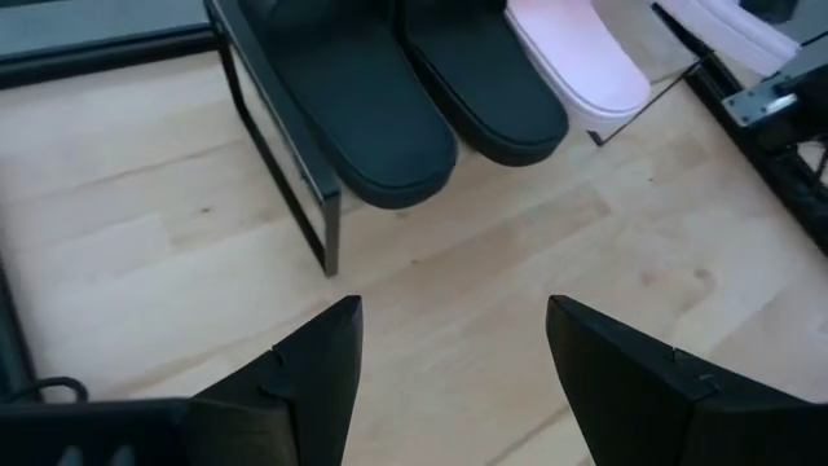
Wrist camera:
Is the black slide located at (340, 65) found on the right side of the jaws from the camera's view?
no

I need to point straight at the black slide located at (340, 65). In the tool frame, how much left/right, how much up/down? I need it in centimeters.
5.9 cm to the left / 6.7 cm up

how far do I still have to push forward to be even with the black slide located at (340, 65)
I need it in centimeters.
roughly 18.5 cm

